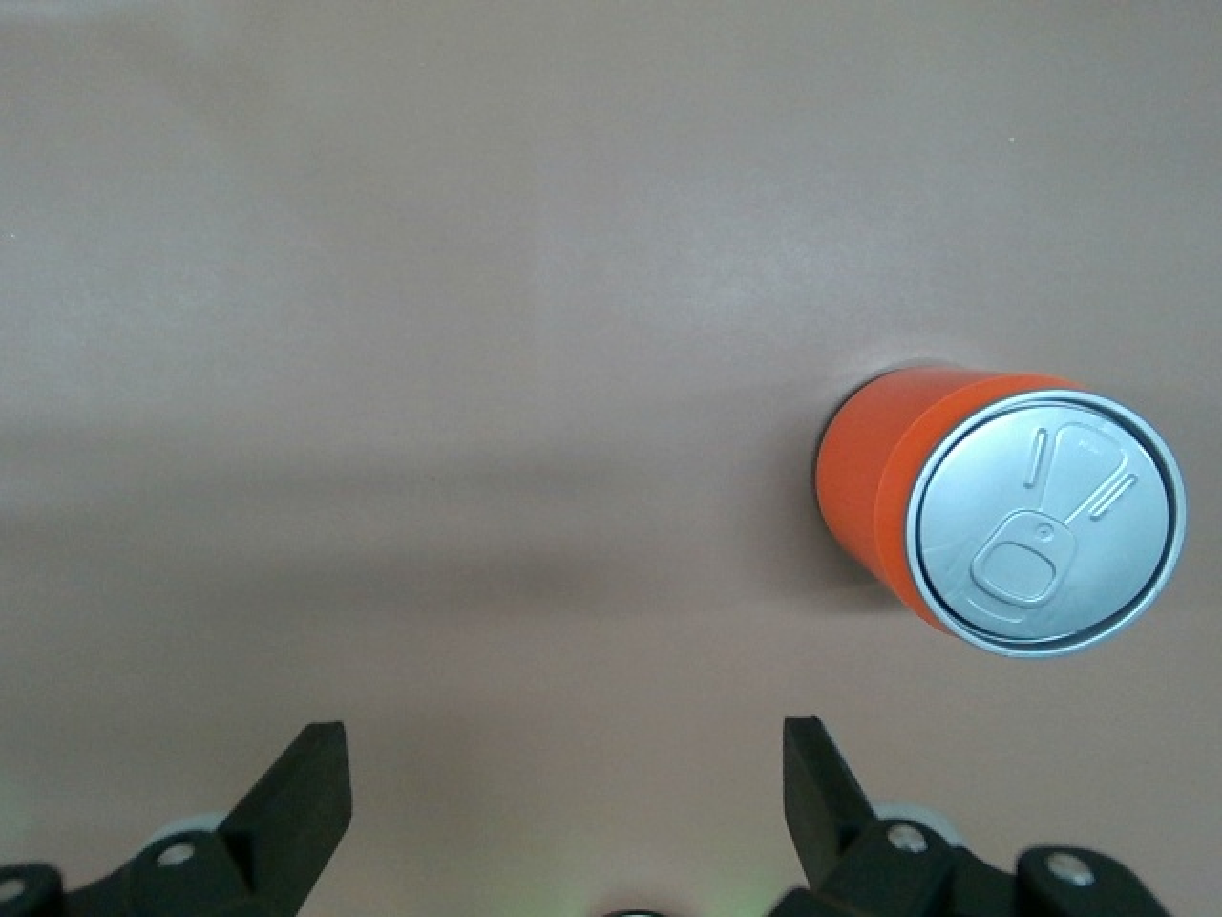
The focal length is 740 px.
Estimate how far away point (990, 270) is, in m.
0.613
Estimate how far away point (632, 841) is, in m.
0.710
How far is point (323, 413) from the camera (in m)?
0.660
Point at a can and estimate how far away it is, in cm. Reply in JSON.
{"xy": [1016, 505], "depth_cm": 43.6}
